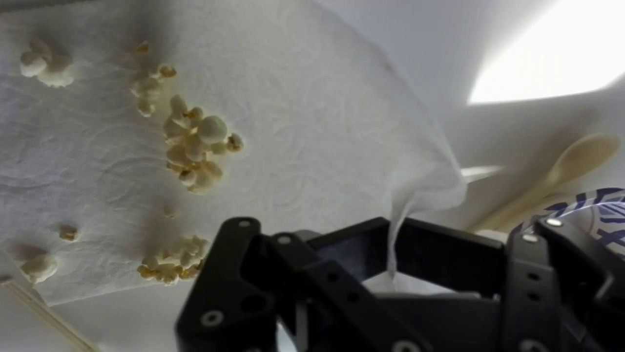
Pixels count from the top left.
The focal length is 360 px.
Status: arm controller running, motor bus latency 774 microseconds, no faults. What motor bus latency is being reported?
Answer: The reported motor bus latency is 774 microseconds.
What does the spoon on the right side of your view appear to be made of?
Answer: Wood
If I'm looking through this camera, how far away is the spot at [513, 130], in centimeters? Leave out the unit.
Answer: 23.6
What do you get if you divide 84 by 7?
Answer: 84 divided by 7 is 12.
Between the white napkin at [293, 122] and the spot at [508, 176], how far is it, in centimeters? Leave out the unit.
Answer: 16.1
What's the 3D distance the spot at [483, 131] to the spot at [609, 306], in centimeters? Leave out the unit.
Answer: 14.3
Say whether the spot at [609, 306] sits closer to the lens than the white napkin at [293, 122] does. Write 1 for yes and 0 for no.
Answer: 1
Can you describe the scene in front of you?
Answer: Pieces of popcorn are scattered on a white paper towel lying on a light surface, with my black gripper holding the towel's edge. A wooden spoon and part of a white dish with blue markings are on the right, and thin light-coloured sticks are at the lower left. A bright patch of light falls in the upper right.
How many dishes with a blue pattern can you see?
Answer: One
